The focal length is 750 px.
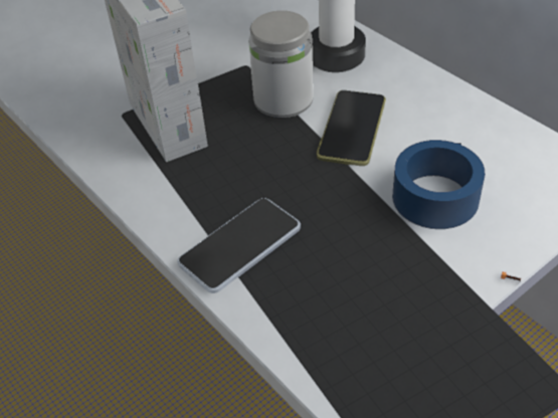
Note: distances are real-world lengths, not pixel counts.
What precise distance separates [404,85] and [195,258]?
41.7cm

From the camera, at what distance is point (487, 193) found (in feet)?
3.015

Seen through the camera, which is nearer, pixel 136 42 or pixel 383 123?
pixel 136 42

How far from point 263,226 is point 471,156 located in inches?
10.19

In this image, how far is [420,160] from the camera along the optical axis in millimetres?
920

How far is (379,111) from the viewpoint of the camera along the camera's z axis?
102.4 centimetres

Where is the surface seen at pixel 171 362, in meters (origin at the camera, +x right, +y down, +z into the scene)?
(-0.212, 0.302, 1.483)

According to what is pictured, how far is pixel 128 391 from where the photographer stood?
1.443 m

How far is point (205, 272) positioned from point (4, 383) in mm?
819

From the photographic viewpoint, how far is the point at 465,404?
28.61 inches

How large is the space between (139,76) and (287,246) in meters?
0.284

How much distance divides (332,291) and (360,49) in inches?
16.38

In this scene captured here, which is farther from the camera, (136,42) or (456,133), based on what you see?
(456,133)

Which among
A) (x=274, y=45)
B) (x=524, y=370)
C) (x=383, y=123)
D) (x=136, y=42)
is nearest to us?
(x=524, y=370)

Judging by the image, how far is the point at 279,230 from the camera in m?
0.883

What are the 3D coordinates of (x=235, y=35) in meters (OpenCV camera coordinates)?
(-0.068, -0.272, 1.182)

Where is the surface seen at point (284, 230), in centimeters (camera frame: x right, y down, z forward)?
(0.6, 2.5, 88.2)

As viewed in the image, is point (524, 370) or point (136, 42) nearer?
point (524, 370)

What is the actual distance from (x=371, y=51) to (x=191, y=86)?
1.090 feet

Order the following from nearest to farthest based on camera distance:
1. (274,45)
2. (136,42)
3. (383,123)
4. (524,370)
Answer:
1. (524,370)
2. (136,42)
3. (274,45)
4. (383,123)

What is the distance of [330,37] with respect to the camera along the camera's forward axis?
1077mm

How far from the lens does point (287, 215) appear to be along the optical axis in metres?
0.899

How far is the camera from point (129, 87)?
1.031 metres
